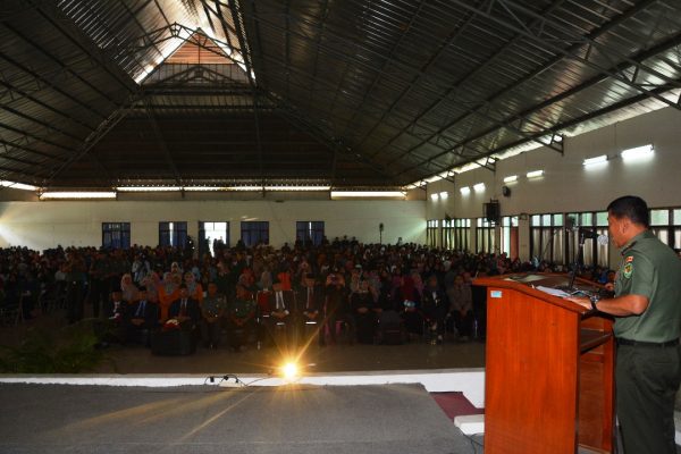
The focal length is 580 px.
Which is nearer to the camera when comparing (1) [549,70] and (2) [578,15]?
(2) [578,15]

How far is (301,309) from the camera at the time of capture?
10.1 metres

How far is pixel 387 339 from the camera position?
9961 millimetres

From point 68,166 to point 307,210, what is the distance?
1269 centimetres

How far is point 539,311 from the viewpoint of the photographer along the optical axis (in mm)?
2668

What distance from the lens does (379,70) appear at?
49.4 ft

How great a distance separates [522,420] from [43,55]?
18.6 metres

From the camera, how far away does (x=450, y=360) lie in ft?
28.7

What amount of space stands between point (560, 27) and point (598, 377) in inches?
280

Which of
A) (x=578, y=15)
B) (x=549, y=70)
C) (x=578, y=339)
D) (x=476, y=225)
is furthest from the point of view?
(x=476, y=225)

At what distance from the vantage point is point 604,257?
44.1 feet

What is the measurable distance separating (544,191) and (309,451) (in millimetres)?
14740

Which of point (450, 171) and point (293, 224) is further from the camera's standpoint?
point (293, 224)

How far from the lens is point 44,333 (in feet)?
18.1

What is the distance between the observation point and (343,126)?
25297mm

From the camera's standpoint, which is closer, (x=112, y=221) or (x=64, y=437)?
(x=64, y=437)

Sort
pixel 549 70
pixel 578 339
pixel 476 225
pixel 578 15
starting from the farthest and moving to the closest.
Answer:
pixel 476 225, pixel 549 70, pixel 578 15, pixel 578 339

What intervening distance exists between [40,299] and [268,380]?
11.2 meters

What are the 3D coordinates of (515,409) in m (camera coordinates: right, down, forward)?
(0.83, 0.86, 2.75)

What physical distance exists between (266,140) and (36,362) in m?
24.4

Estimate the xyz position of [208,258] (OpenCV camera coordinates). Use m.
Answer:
(-3.52, 0.83, 15.52)

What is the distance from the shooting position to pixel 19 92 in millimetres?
18875

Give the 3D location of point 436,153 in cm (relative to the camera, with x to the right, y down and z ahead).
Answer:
(384, -293, 2334)
